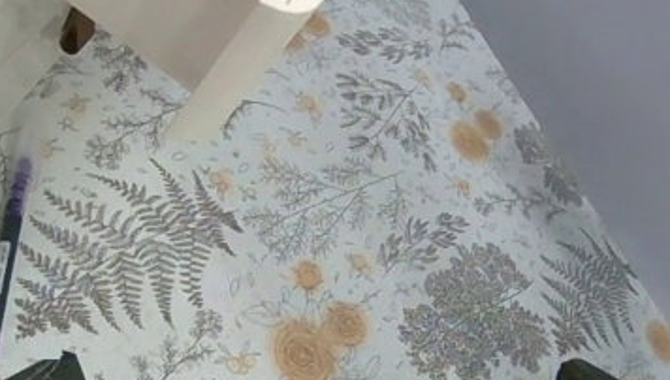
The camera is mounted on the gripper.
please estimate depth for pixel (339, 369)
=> 48.3 centimeters
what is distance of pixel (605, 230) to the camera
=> 72.8 centimeters
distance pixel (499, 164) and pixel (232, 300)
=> 31.0 centimeters
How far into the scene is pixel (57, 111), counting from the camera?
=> 47.5 centimeters
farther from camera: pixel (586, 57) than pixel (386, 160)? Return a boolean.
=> true
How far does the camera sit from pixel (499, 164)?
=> 69.1 centimeters
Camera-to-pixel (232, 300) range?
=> 46.9 centimeters
